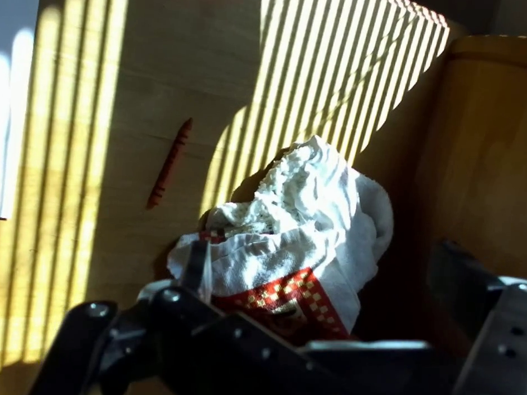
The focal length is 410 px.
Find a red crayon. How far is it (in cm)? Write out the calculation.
Location: (169, 162)
Endpoints: (150, 209), (190, 118)
Size in pixels = √((190 - 150)² + (209 - 118)²) = 99 px
Physical size ≈ 9.1 cm
Depth = focal length × physical size / size in pixels = 410 × 9.1 / 99 = 37.7 cm
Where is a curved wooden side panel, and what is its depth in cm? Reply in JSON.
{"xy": [522, 150], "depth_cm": 41.1}
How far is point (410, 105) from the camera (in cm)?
48.4
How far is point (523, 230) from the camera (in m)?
0.404
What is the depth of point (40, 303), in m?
0.356
